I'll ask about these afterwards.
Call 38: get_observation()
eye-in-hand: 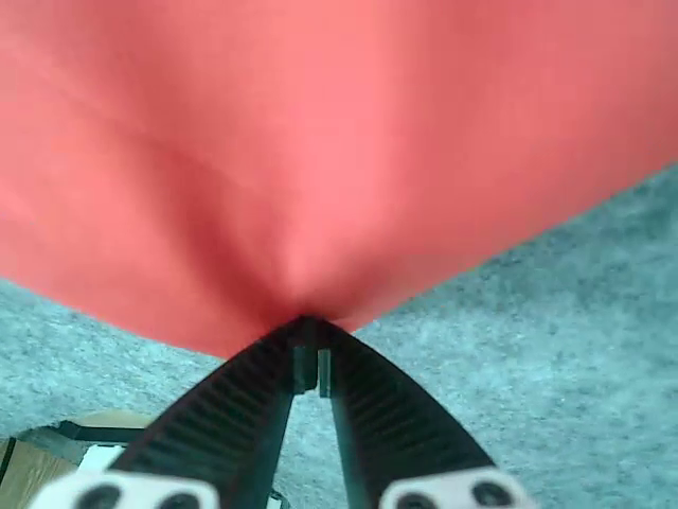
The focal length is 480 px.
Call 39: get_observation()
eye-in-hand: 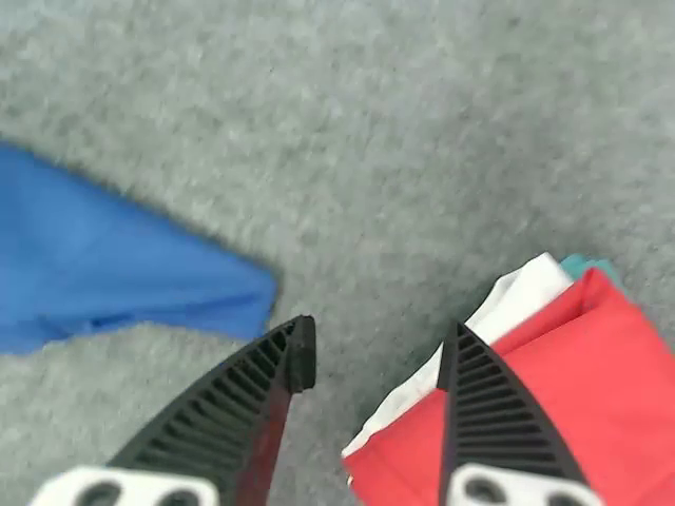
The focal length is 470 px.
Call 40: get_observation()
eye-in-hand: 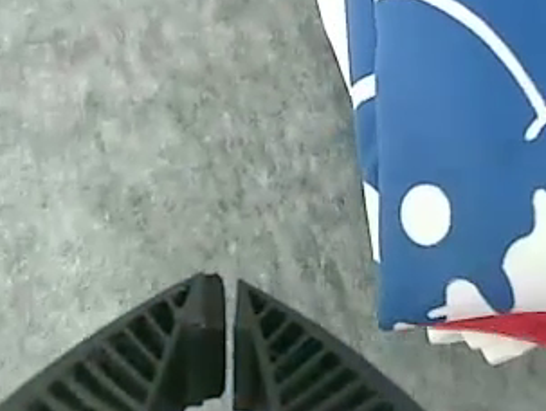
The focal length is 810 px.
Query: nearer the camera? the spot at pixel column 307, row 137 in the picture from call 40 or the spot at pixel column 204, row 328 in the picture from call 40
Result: the spot at pixel column 204, row 328 in the picture from call 40
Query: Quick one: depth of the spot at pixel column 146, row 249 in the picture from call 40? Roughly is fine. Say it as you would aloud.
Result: twenty-four centimetres
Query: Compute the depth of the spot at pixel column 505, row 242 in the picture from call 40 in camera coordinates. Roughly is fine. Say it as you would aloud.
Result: seventeen centimetres
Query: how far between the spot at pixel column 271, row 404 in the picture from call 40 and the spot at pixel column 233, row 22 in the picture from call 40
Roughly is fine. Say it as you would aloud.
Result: seventeen centimetres
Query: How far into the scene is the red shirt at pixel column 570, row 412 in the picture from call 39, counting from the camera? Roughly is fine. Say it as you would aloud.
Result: twenty-two centimetres
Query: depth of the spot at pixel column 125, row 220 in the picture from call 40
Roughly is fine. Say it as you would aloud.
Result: twenty-four centimetres
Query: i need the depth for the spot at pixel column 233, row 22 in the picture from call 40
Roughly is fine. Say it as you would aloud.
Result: twenty-five centimetres
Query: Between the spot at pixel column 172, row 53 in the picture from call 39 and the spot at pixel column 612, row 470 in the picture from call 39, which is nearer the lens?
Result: the spot at pixel column 612, row 470 in the picture from call 39
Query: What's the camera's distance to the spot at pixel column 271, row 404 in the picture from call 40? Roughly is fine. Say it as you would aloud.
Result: ten centimetres
